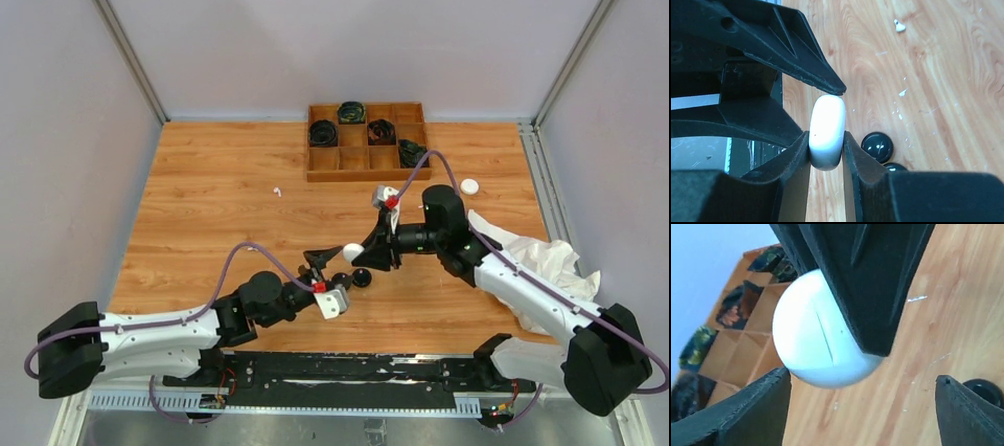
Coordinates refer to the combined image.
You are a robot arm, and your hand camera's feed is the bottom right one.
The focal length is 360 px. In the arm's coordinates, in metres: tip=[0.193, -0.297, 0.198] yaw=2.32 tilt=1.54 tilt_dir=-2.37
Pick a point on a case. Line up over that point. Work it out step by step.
Case: pixel (821, 340)
Going straight down, the gripper lands at: (860, 378)
Error right in the image: about 0.002 m
Error up in the image: about 0.004 m
Image right, in the arm's axes = (cos(yaw), sin(yaw)) = (cos(2.32), sin(2.32)) = (-0.681, 0.732)
Image up, in the arm's axes = (-sin(yaw), cos(yaw)) = (-0.732, -0.681)
Move = error right * image right + error up * image up = 0.002 * (-0.681, 0.732) + 0.004 * (-0.732, -0.681) = (-0.004, -0.001) m
Goal = tip + move = (0.193, -0.297) + (-0.004, -0.001) = (0.189, -0.298) m
Distance to move = sqrt((-0.004)^2 + (-0.001)^2) = 0.004 m
Lined up already (within 0.02 m)? 0.004 < 0.02, so yes
